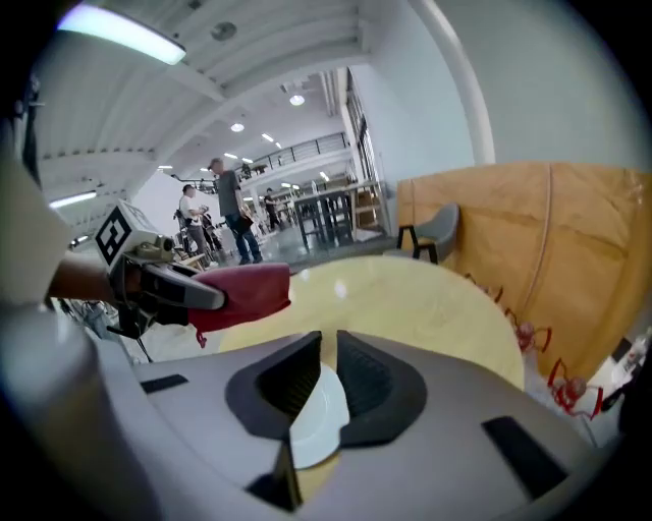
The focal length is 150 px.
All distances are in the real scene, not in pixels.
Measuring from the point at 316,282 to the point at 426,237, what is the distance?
3.462 ft

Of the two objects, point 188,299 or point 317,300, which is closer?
point 188,299

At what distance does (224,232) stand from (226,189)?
1.72m

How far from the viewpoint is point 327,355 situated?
0.23 metres

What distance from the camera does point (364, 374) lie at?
2.89 inches

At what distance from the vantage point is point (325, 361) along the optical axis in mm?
218

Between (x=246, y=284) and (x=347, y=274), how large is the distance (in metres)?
0.33

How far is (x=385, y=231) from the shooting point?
7.459 ft

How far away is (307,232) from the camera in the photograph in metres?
2.76

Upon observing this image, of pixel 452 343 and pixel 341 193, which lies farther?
pixel 341 193

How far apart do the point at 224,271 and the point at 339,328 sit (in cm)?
22.4

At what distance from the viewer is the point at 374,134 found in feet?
7.28

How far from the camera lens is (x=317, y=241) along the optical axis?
109.37 inches

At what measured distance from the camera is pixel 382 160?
222.7cm

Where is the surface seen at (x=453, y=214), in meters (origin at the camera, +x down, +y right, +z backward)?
(-0.251, 0.773, -0.757)

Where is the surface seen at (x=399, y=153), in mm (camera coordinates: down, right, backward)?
(-1213, 861, -1507)

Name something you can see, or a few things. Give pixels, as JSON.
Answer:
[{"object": "white plate", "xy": [318, 412]}]

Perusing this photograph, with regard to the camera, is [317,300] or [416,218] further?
[416,218]
